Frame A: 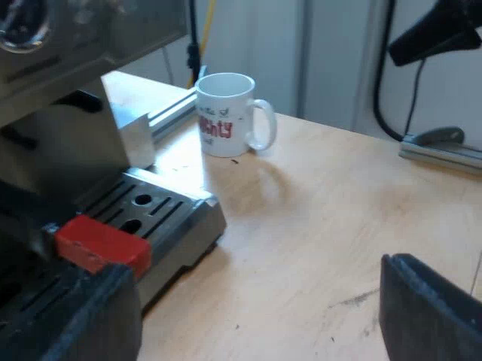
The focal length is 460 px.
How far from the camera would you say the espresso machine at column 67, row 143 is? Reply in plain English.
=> Depth: 0.433 m.
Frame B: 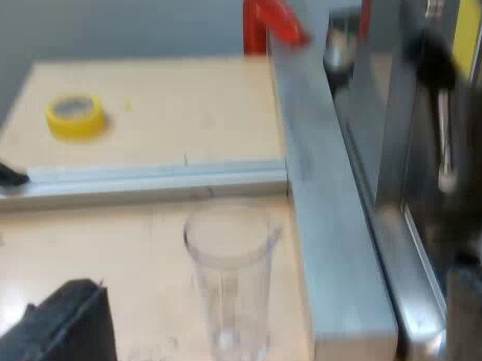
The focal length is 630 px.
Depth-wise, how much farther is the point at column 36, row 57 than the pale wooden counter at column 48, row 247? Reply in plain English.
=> It's 0.317 m deeper.
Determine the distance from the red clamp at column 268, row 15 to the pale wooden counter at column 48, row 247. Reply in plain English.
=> About 0.346 m, straight-line.
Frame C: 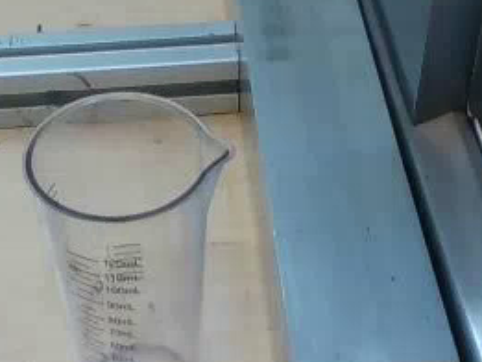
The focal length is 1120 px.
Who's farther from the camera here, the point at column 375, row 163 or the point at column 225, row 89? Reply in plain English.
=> The point at column 225, row 89 is deeper.
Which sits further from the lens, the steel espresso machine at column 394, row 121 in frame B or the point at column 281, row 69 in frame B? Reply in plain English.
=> The point at column 281, row 69 in frame B is the more distant one.
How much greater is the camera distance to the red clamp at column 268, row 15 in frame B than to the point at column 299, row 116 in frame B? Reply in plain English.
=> About 0.125 m.
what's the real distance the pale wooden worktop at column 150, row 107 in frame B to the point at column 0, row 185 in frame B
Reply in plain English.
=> I'd say 0.187 m.
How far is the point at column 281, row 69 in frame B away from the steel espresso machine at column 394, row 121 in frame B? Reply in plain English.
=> Close to 0.236 m.
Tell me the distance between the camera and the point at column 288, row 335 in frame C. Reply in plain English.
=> It's 0.345 m away.
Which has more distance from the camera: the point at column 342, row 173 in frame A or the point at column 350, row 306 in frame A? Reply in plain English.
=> The point at column 342, row 173 in frame A is the more distant one.
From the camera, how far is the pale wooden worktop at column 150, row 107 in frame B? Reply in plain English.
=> The pale wooden worktop at column 150, row 107 in frame B sits about 0.677 m away.
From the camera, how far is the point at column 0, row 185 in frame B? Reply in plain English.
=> I'd say 0.547 m.
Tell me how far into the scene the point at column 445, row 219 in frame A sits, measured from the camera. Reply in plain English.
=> Its depth is about 0.536 m.
